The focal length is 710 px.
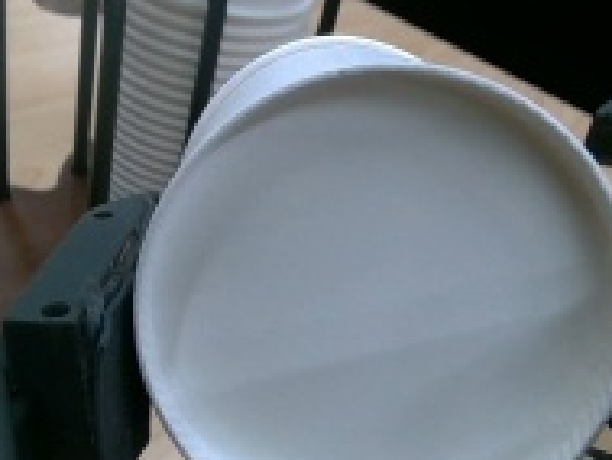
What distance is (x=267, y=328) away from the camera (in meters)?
0.085

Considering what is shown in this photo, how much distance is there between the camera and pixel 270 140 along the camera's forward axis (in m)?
0.082

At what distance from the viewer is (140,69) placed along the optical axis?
0.254m

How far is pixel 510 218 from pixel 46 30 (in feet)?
1.388

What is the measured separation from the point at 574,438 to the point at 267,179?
0.157ft

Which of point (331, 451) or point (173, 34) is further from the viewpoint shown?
point (173, 34)

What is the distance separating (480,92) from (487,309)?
2.6 cm

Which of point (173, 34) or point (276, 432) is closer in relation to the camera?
point (276, 432)

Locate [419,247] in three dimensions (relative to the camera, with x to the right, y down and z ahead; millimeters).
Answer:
(14, 2, 85)

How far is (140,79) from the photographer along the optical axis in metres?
0.256

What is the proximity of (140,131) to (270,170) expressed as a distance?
0.196 m

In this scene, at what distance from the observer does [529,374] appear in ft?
0.282

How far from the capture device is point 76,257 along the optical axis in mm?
85

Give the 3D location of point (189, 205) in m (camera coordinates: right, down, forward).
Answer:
(-0.014, -0.003, 0.083)

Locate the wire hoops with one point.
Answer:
(1, 46)

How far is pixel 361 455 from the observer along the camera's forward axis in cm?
8.6

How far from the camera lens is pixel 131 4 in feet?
0.792

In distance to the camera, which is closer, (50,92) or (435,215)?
(435,215)
